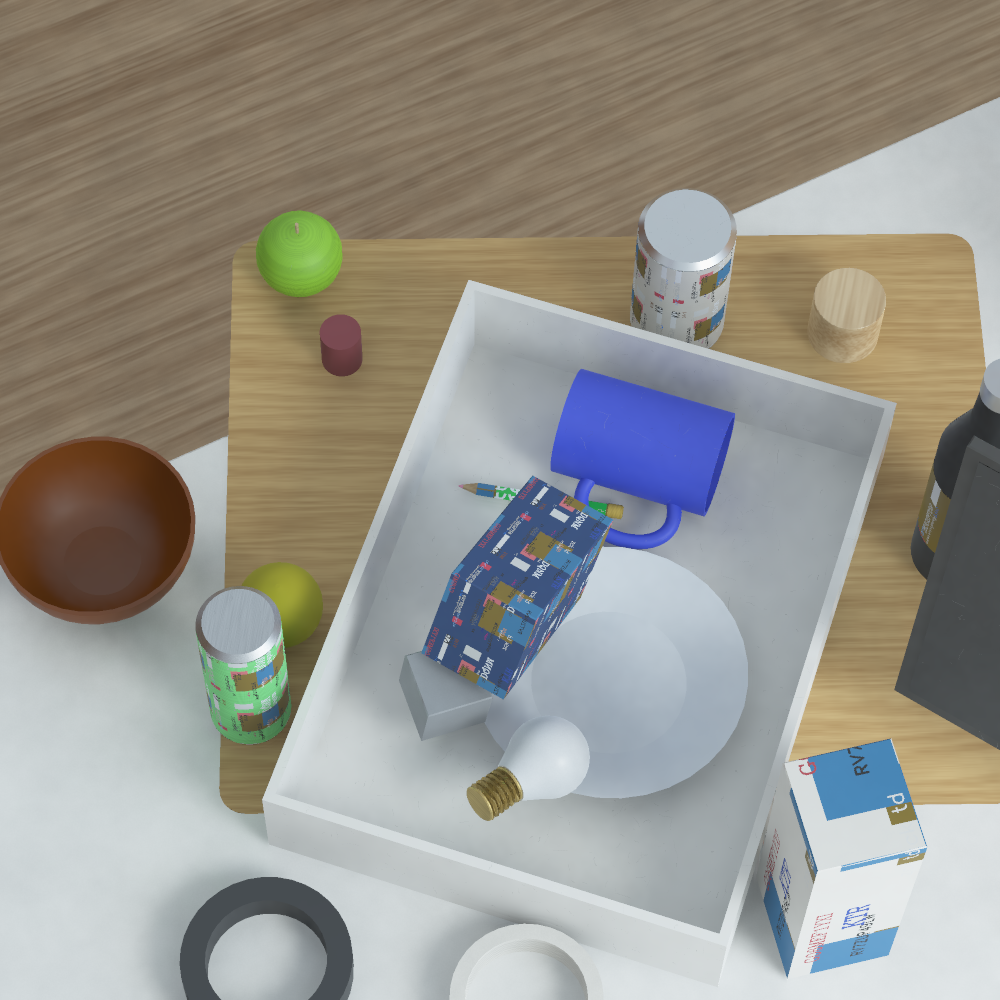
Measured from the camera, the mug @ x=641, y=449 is 2.04 metres away.
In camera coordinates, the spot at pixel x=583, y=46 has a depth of 3.08 metres.
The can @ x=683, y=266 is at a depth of 2.04 metres.
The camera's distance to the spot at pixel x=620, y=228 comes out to 2.98 metres.
